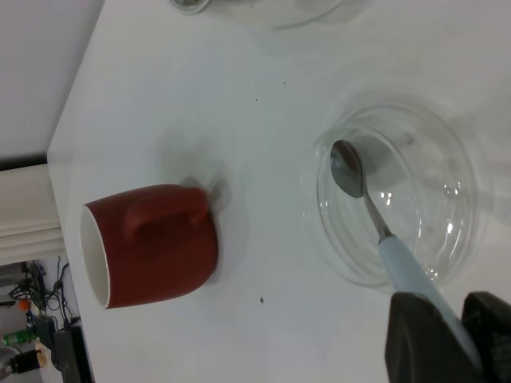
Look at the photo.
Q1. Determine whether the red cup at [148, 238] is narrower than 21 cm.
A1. Yep

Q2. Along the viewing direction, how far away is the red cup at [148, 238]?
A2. It's roughly 13.7 in from the lens.

